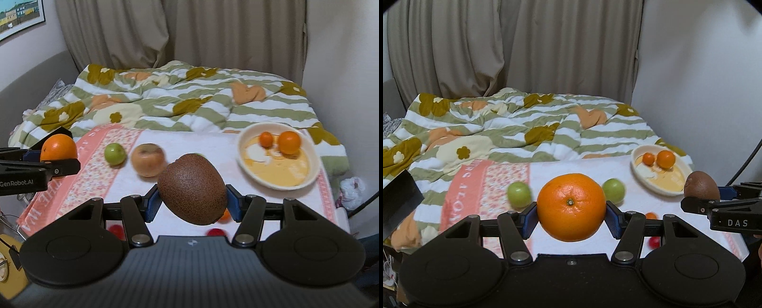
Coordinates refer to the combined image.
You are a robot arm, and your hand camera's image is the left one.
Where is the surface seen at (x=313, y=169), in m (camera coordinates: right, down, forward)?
(0.263, 0.048, 0.314)

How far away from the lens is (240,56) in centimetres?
128.1

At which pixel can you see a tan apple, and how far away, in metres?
(148, 160), 0.329 metres

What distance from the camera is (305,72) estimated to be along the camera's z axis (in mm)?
1069

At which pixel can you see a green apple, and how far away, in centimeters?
(115, 153), 37.4 centimeters

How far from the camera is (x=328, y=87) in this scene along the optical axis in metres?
0.800

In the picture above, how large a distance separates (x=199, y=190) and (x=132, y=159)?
10.16 inches

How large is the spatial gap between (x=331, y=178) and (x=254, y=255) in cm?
65.8

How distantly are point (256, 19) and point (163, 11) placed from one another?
0.703 m

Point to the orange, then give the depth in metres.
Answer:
(58, 148), 0.154 metres

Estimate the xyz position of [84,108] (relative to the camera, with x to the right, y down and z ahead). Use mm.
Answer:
(-671, -242, 950)

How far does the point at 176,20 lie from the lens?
1120mm

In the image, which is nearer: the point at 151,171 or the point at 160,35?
the point at 151,171

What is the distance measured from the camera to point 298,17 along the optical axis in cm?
87.5

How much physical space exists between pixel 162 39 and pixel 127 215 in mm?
1389

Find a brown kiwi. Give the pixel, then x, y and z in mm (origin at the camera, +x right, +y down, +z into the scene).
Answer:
[192, 188], at (1, 27, 115)

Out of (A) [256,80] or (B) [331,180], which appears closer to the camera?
(B) [331,180]

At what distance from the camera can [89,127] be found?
828 millimetres

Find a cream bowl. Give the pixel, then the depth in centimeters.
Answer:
(313, 174), 30.4 centimeters

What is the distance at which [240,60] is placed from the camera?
130.7cm

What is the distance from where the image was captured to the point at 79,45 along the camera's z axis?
49.29 inches
